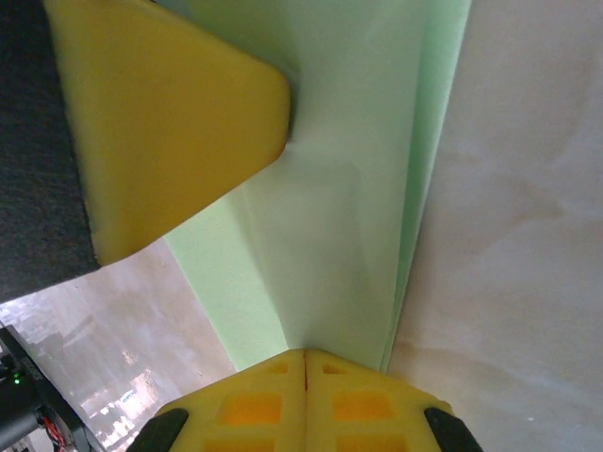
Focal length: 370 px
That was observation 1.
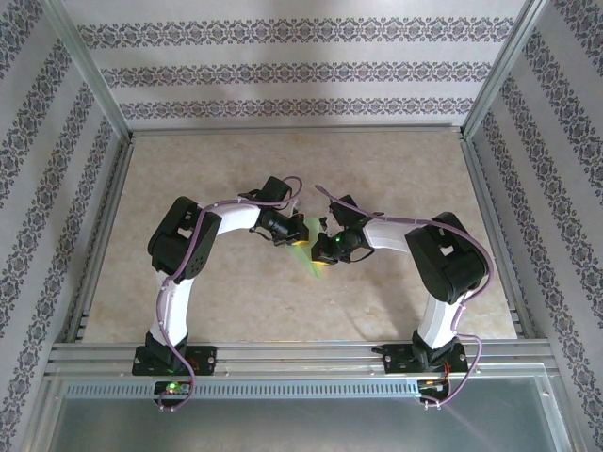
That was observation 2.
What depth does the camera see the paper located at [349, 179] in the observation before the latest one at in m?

0.069

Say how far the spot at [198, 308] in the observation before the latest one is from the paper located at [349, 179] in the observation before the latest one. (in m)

0.076

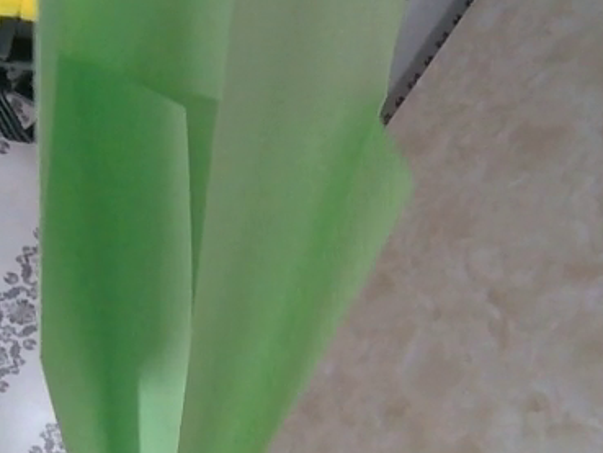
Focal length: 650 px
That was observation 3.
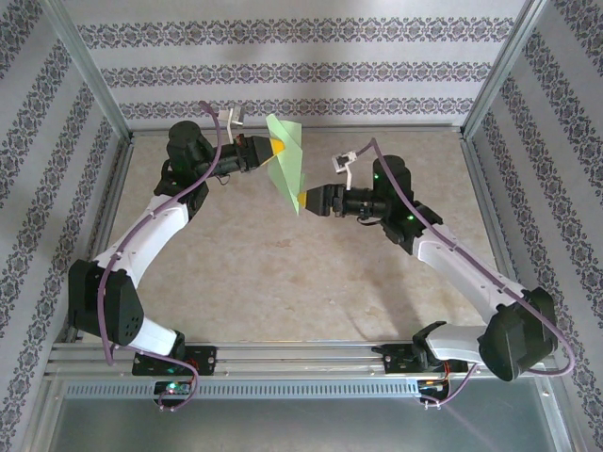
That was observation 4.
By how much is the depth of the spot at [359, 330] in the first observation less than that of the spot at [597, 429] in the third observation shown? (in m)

0.282

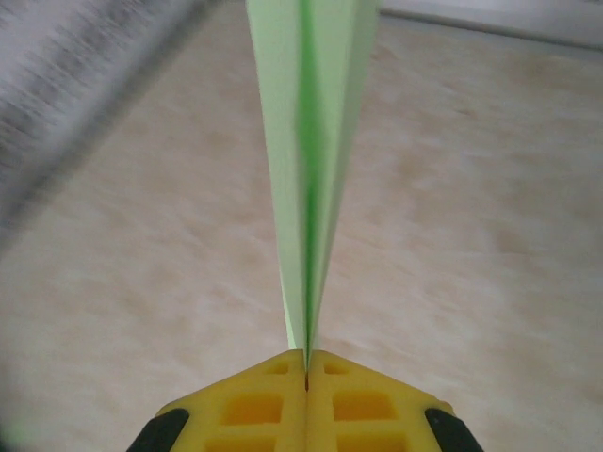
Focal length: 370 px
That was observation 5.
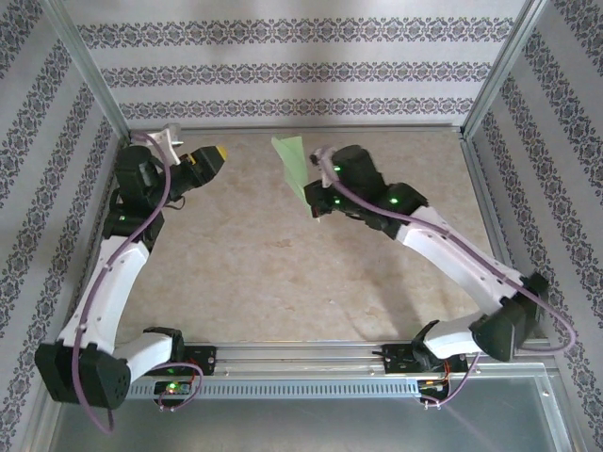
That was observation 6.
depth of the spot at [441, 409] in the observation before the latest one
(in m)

0.063

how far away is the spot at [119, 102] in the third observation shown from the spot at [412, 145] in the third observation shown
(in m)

0.599

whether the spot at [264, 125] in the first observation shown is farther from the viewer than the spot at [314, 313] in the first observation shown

Nope

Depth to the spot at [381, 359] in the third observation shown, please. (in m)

0.527

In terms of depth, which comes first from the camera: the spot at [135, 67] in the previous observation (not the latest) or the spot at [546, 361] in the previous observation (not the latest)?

spot at [546, 361] in the previous observation (not the latest)

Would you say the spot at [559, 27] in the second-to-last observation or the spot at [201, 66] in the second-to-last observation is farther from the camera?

spot at [201, 66] in the second-to-last observation

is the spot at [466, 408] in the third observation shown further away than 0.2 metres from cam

Yep

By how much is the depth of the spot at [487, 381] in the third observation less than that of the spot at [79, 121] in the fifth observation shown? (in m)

0.204

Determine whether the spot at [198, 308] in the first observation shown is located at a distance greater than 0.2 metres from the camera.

Nope

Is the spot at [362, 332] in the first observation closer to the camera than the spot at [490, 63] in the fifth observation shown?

Yep

